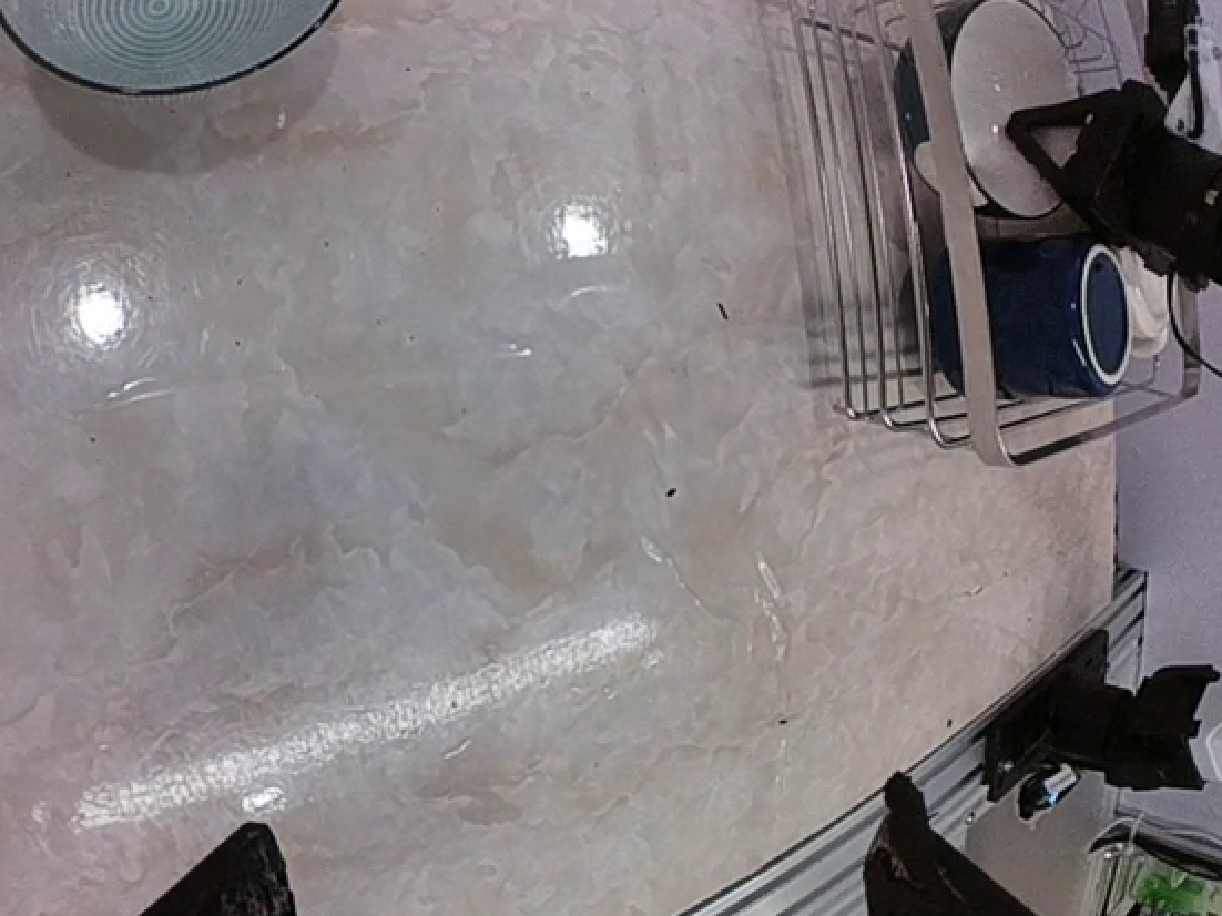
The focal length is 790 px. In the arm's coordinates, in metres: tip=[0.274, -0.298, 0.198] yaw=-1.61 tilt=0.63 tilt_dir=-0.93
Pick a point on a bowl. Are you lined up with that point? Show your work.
Bowl: at (123, 18)
Going straight down, the gripper lands at: (303, 591)
Offset right in the image: about -0.068 m
Offset up in the image: about 0.202 m
Image right, in the arm's axes = (cos(yaw), sin(yaw)) = (cos(-1.61), sin(-1.61)) = (-0.039, -0.999)
Image up, in the arm's axes = (-sin(yaw), cos(yaw)) = (0.999, -0.039)
Move = offset right * image right + offset up * image up = -0.068 * (-0.039, -0.999) + 0.202 * (0.999, -0.039) = (0.204, 0.060) m
New position = tip + move = (0.274, -0.298) + (0.204, 0.060) = (0.478, -0.238) m
Distance to move = sqrt(0.204^2 + 0.060^2) = 0.213 m
Lined up (within 0.02 m)? 0.213 >= 0.02, so no
